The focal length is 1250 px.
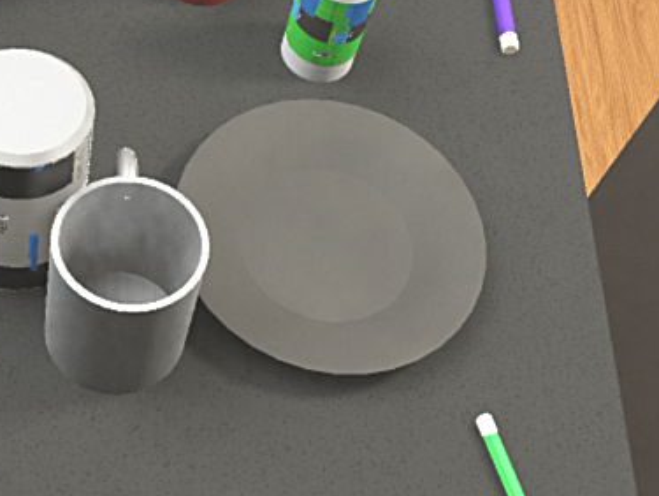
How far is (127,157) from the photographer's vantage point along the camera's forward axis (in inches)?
23.99

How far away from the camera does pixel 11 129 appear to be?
55.1 centimetres

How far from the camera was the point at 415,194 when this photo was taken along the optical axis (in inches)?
28.43

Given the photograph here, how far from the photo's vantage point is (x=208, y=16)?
0.769 meters

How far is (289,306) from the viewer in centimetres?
67.3

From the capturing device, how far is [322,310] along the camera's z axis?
2.218 feet

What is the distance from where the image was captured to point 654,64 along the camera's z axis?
6.505ft

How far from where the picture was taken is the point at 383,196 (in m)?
0.724
